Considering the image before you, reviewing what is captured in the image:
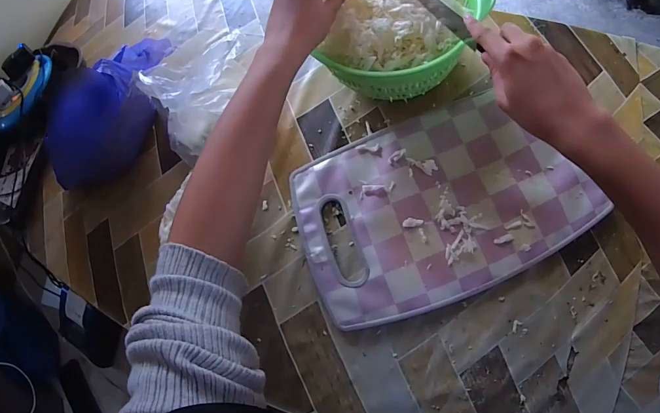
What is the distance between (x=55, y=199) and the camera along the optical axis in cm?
59.5

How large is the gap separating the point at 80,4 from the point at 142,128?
54.0 cm

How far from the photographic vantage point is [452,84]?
1.630 ft

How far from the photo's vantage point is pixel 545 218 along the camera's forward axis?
1.352ft

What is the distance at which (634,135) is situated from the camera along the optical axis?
41.9 centimetres

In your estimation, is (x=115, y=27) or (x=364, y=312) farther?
(x=115, y=27)

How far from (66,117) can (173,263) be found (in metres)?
0.306

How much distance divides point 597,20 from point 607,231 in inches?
68.69

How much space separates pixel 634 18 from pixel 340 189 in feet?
7.003

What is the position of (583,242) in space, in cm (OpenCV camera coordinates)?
(29.2, 5.6, 40.5)

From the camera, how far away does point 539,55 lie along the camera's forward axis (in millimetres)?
267

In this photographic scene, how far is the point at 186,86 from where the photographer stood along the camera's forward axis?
418mm

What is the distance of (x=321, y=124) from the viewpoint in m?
0.524

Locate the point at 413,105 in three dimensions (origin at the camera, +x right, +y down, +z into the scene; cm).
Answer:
(10.9, -13.0, 50.4)

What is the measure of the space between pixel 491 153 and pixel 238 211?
30.5cm

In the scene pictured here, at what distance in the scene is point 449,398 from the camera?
1.289ft

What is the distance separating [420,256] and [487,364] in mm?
147

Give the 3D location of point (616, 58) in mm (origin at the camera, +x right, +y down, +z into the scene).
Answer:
(420, -195, 449)

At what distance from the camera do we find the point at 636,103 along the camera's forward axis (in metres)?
0.428
